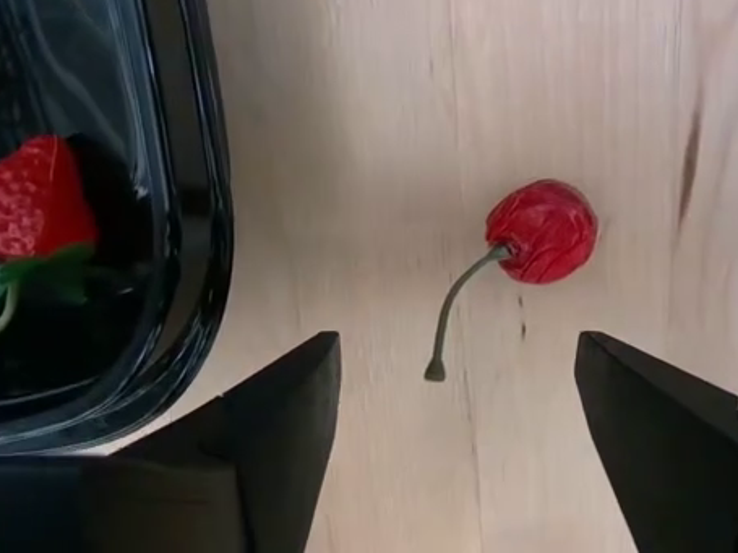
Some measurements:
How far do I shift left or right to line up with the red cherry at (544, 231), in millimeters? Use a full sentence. To line the gripper up with the red cherry at (544, 231), it needs to move 21 millimeters to the right.
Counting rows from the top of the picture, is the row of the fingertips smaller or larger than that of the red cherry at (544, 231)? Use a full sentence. The row number is larger for the fingertips.
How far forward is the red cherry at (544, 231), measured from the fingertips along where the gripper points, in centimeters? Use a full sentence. Depth-wise, along the approach, the red cherry at (544, 231) lies in front of the fingers by 1.2 centimeters.
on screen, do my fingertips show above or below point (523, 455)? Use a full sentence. The fingertips appear above point (523, 455) in the 2D image.
